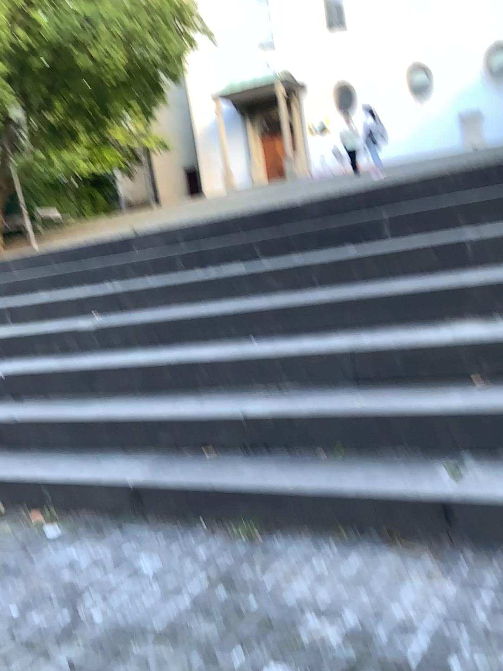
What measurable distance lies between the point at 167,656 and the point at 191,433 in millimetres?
1253

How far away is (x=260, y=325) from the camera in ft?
11.5

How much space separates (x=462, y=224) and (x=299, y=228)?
1034 millimetres

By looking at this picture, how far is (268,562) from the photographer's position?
224 centimetres

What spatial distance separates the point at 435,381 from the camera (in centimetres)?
263

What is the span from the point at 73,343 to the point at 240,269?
3.39ft

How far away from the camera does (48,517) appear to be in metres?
2.95

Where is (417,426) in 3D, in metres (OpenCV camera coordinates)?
(0.55, 0.30, 2.48)

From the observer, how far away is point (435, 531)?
2159 mm

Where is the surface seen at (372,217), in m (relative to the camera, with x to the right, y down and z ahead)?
(0.65, -0.63, 4.05)

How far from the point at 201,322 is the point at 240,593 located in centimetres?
190

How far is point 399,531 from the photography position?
2210 millimetres

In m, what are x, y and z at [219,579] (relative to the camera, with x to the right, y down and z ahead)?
(-0.10, 0.72, 2.17)

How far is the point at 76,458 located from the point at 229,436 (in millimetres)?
751

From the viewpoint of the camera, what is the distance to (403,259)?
3551 mm

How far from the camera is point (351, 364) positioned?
2.94 m

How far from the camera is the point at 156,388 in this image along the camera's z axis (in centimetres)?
339
